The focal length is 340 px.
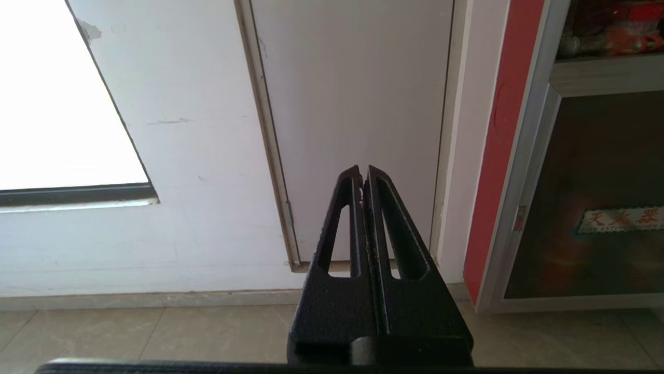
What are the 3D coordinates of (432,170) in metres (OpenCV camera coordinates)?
(0.325, -0.062, 1.096)

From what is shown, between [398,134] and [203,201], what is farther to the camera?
[203,201]

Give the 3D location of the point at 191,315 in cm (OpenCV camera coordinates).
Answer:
(-59.5, 53.3, 142.7)

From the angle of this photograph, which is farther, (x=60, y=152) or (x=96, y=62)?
(x=60, y=152)

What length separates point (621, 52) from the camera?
721 millimetres

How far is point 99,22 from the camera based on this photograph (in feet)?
2.810

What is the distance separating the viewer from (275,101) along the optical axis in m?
0.987

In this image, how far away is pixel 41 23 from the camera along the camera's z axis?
95.2cm

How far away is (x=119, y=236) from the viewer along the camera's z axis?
1294 mm

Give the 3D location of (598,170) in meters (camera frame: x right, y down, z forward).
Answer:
(0.653, -0.047, 0.822)

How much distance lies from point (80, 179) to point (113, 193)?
5.51 inches

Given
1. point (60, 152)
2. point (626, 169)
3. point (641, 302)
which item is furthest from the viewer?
point (60, 152)

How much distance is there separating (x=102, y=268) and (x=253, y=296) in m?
0.644

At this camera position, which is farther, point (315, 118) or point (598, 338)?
point (598, 338)

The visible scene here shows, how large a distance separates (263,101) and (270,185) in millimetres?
277

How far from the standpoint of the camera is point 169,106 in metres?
0.975

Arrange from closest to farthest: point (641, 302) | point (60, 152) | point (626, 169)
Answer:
point (626, 169) → point (641, 302) → point (60, 152)

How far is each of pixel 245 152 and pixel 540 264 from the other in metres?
0.957

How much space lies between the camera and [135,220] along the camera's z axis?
4.065 feet

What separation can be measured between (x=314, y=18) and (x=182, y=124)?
0.490 meters

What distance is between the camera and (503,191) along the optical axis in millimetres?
877

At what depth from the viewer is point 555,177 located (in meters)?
0.839

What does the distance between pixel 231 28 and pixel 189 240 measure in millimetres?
790
